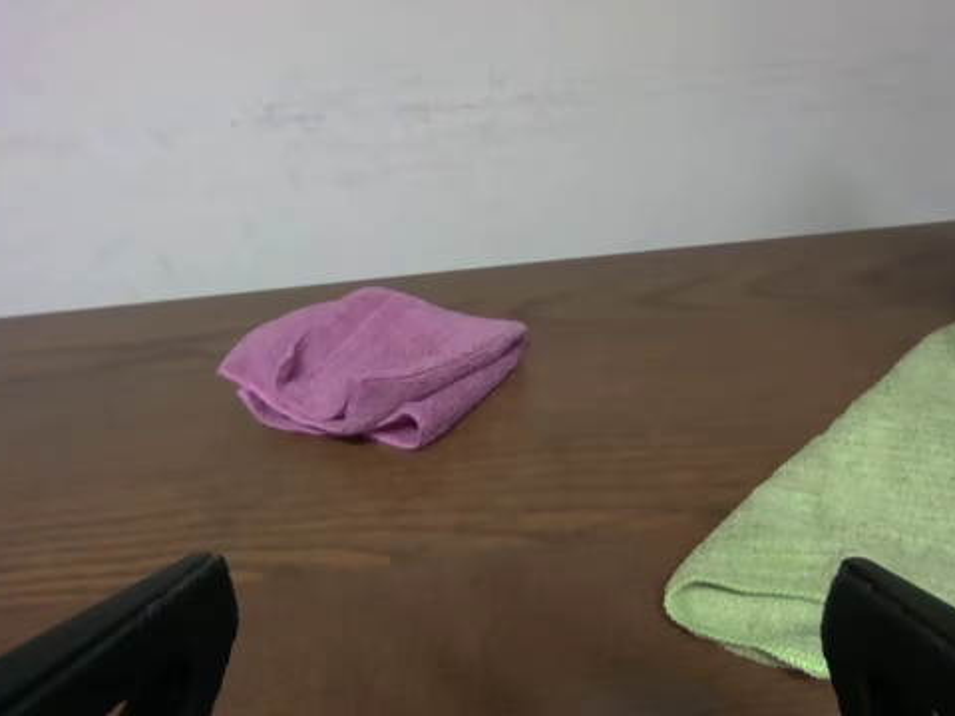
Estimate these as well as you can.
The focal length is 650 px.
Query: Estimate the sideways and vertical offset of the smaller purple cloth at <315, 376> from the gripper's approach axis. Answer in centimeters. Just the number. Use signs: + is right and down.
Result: [-13.9, 12.9]
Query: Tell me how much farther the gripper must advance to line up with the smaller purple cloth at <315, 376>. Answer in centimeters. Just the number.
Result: 31.3
